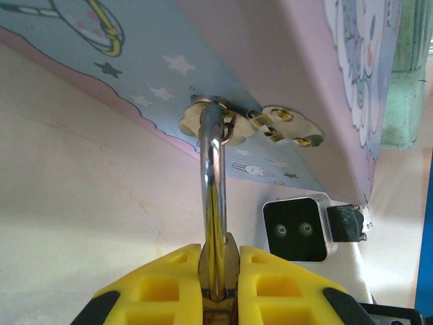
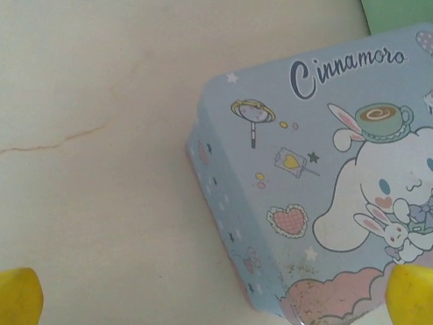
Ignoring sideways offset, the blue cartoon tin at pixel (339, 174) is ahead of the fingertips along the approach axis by 8.0 cm.
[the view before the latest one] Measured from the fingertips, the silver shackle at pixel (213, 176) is 3.9 cm away.
